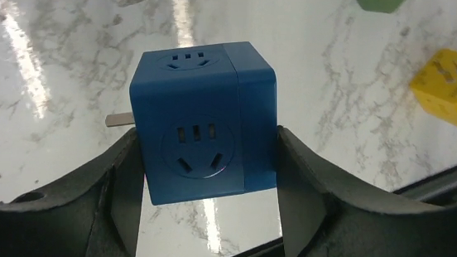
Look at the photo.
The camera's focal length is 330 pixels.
Prompt: Does the blue plug cube at pixel (203, 100) fit in 140 mm of space side to side?
Response: Yes.

Prompt: I want to know how far the blue plug cube at pixel (203, 100) is from the camera. Reply in plain English.
Response: Approximately 127 mm.

